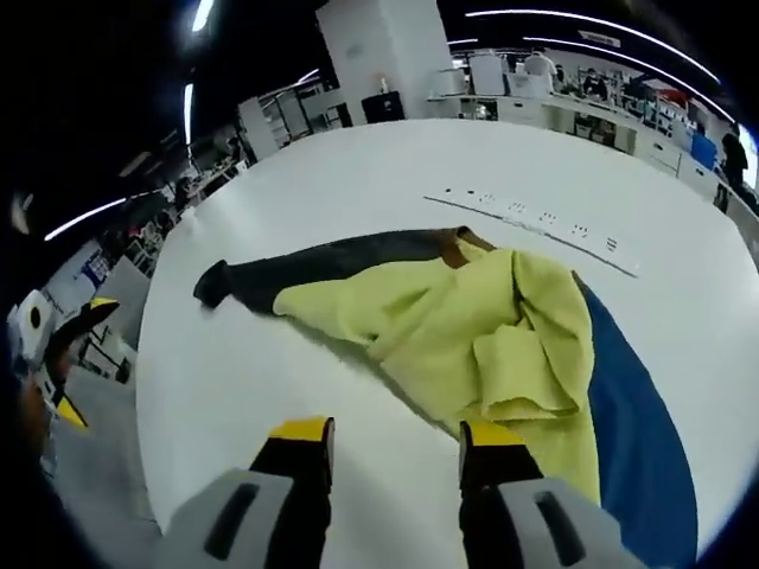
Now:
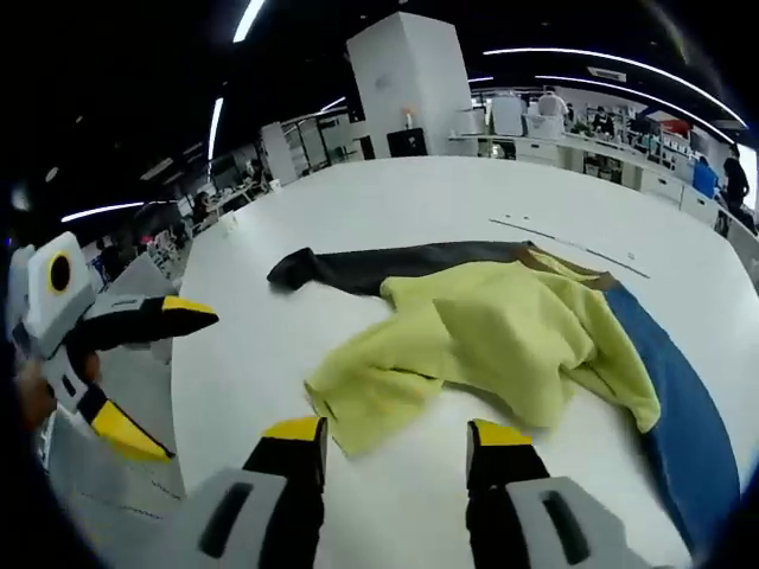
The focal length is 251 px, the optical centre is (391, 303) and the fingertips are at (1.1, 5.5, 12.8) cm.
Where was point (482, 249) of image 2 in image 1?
[404, 243]
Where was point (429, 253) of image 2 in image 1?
[334, 255]
